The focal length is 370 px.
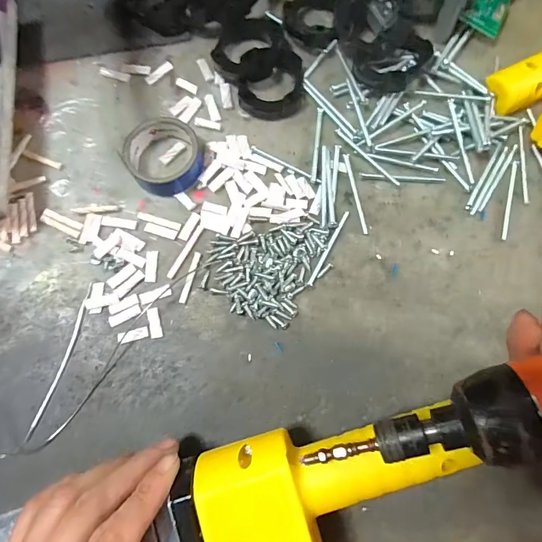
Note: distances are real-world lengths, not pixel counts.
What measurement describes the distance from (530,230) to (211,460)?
0.263m

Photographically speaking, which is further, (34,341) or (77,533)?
(34,341)

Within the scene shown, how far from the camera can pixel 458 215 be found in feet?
0.874

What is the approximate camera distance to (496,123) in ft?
0.904

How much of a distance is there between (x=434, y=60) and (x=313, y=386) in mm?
263

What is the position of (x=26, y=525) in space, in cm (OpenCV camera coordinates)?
(-11.9, 12.4, 17.9)

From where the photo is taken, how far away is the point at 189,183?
26.5 centimetres

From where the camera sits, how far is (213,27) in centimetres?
29.9

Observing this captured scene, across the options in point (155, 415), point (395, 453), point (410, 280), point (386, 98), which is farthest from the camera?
point (386, 98)

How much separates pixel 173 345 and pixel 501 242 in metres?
0.240

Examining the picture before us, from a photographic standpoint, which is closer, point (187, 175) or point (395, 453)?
point (395, 453)

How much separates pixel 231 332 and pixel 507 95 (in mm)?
267

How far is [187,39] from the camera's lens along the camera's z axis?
0.301 meters

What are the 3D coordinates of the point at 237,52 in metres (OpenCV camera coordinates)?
(-0.026, -0.170, 0.286)

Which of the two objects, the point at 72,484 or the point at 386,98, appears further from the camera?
the point at 386,98

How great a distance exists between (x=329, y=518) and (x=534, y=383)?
0.469 feet

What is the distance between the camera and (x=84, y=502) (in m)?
0.176

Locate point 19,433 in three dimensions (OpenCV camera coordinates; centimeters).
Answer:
(-15.6, 10.0, 22.8)

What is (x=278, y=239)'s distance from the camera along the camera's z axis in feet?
0.844

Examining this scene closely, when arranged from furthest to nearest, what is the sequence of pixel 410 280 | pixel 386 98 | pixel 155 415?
pixel 386 98, pixel 410 280, pixel 155 415

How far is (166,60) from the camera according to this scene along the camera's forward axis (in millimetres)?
292

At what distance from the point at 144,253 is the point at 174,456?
13.3 cm

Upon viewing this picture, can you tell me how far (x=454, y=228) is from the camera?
265mm
